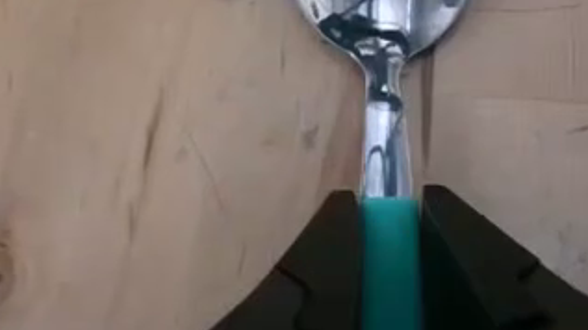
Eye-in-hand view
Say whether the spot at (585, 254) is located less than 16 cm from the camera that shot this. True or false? true
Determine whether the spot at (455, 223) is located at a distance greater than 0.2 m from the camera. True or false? false
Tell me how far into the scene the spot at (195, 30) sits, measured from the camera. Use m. 0.124 m
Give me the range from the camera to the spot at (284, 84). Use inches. 4.7 in
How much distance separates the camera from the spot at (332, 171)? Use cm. 11.4 cm
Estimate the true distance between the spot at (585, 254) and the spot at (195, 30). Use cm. 8.6 cm
